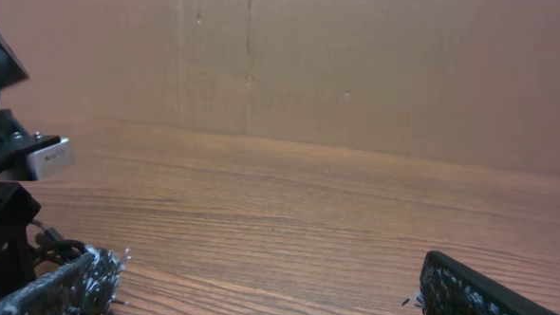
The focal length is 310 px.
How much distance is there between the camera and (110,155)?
0.536 metres

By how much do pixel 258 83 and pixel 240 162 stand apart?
170 millimetres

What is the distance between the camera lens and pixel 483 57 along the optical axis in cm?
52.5

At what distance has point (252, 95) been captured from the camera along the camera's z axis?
0.617 meters

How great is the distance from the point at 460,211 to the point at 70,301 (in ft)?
1.630

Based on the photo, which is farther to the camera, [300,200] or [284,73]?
[284,73]

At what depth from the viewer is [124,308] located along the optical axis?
0.277 meters

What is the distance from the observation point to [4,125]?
22.8 cm

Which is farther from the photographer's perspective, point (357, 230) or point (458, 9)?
point (458, 9)

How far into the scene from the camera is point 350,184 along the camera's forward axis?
49.9 centimetres

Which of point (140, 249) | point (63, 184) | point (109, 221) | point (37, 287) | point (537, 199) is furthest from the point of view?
point (537, 199)

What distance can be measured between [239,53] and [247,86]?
0.213 feet

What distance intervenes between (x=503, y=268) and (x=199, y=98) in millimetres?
565

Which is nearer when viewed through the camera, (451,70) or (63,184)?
(63,184)

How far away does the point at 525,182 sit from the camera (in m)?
0.545

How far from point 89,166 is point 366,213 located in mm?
441

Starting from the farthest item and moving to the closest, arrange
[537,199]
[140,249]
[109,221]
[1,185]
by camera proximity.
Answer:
[537,199] → [109,221] → [140,249] → [1,185]

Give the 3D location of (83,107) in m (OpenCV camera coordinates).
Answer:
(-0.454, -0.115, 0.692)

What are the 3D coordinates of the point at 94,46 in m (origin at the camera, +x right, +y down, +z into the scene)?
(-0.389, -0.232, 0.627)

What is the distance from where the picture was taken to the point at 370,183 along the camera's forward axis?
507 mm

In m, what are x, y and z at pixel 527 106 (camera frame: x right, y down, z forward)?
(0.436, -0.090, 0.547)

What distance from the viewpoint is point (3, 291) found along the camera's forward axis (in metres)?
0.221

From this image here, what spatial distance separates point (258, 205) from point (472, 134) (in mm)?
431
